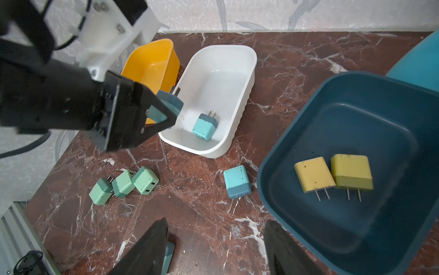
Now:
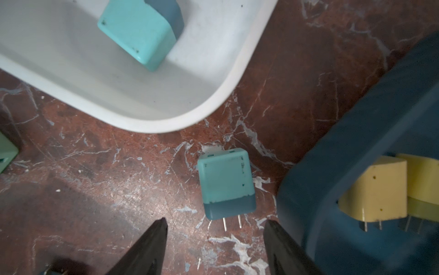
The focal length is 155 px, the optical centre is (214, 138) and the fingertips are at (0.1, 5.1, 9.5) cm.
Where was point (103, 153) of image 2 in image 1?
[187, 178]
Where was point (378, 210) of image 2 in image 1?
[313, 183]
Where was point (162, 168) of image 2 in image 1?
[210, 182]
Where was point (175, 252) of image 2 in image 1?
[217, 228]
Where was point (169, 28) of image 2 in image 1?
[212, 125]
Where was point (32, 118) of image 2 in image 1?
[165, 168]
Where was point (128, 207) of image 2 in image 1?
[196, 203]
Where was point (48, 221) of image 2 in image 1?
[164, 211]
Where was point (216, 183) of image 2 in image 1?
[231, 179]
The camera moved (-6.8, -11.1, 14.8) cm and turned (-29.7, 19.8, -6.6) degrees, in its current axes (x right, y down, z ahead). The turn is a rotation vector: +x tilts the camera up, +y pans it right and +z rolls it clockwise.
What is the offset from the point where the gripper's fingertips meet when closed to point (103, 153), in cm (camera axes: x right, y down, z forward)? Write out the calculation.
Match in image 1: (187, 178)
Lens distortion: small
Without the rotation = (187, 178) rotated by (29.7, -19.8, 6.6) degrees = (124, 87)
Shift in y = 87 - 153 = -66 px
Pixels from centre = 87 - 138 = -51 px
Depth = (focal length × move down - pixels from centre × move ahead) / shift = (155 × (-11.1) - (-51) × 14.8) / (-66) = (-1720.5 - (-754.8)) / (-66) = -965.7 / (-66) = 14.6 cm
Right of the camera = (x - centre x) × depth / focal length = (103 - 214) × 14.6 / 155 = -10.5 cm
Down from the camera = (y - centre y) × depth / focal length = (153 - 138) × 14.6 / 155 = 1.4 cm
From the fingertips = (right, down, depth) - fingertips = (-10.5, 1.4, 14.6) - (0.1, 5.1, 9.5) = (-10.6, -3.7, 5.1) cm
Would the fingertips close on that exact spot? no
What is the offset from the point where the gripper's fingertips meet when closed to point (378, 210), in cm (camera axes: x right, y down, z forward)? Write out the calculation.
Match in image 1: (313, 183)
Lens distortion: small
Without the rotation = (313, 183) rotated by (29.7, -19.8, 6.6) degrees = (247, 106)
Shift in x = 247 - 378 = -131 px
Pixels from centre = 247 - 214 = 33 px
Depth = (focal length × move right - pixels from centre × move ahead) / shift = (155 × (-6.8) - 33 × 14.8) / (-131) = (-1054 - 488.4) / (-131) = -1542.4 / (-131) = 11.8 cm
Right of the camera ≈ 12.6 cm
Down from the camera ≈ 5.1 cm
From the fingertips = (right, down, depth) - fingertips = (12.6, 5.1, 11.8) - (0.1, 5.1, 9.5) = (12.5, 0.0, 2.3) cm
Would the fingertips close on that exact spot? no
